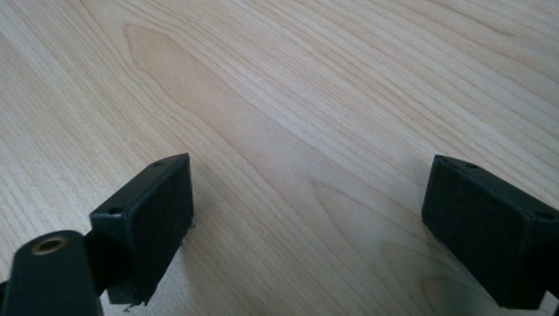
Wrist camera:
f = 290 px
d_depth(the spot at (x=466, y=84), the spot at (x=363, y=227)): 0.028 metres
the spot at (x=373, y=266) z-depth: 0.095 metres
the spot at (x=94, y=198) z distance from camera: 0.106 metres
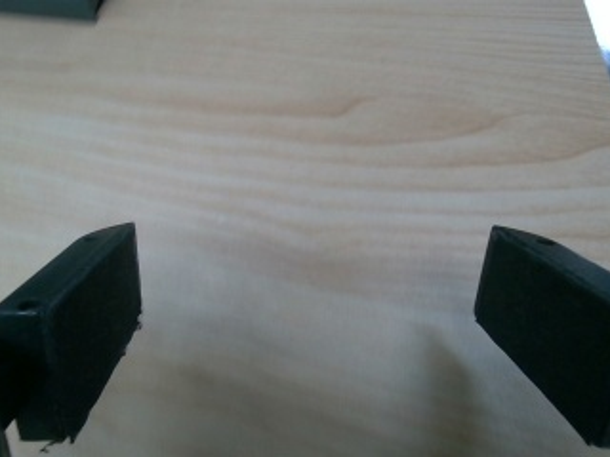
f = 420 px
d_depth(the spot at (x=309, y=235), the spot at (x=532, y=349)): 0.050 metres
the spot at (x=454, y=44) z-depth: 0.187 metres
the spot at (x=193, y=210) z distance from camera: 0.139 metres
